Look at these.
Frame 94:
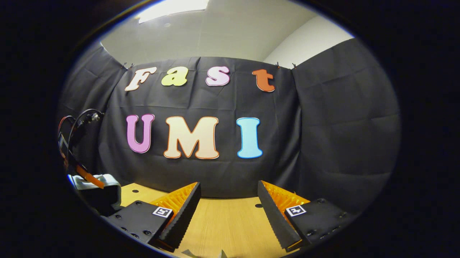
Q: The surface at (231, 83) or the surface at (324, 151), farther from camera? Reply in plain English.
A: My answer is the surface at (231, 83).
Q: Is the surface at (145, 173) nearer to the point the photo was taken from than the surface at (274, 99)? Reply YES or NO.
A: YES
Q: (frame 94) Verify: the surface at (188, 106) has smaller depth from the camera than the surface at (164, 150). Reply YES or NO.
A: NO
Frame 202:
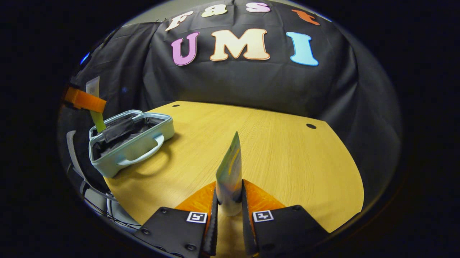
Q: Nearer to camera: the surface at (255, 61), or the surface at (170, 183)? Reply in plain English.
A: Closer: the surface at (170, 183)
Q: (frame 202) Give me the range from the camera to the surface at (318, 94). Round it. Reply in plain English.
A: 51 cm, roughly.
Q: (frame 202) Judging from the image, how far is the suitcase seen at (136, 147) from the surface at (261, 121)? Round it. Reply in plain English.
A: It's about 50 cm.
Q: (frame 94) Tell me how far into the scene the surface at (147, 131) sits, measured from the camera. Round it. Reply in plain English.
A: The camera is 64 cm from the surface at (147, 131).
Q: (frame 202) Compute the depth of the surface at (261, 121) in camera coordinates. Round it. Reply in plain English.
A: The depth is 51 cm.
